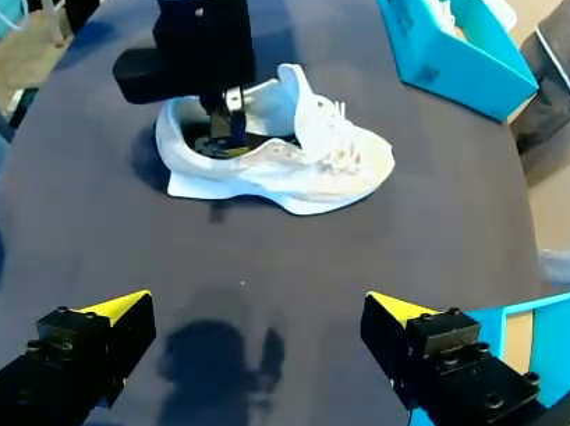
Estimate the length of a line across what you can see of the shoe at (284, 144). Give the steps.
True size ≈ 21.6 cm
Opposite edges: (170, 181), (351, 123)
Size in pixels = √((351 − 170)² + (181 − 123)²) = 190 px
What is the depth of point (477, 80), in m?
0.415
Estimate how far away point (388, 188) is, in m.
0.387
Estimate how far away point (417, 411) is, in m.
0.258
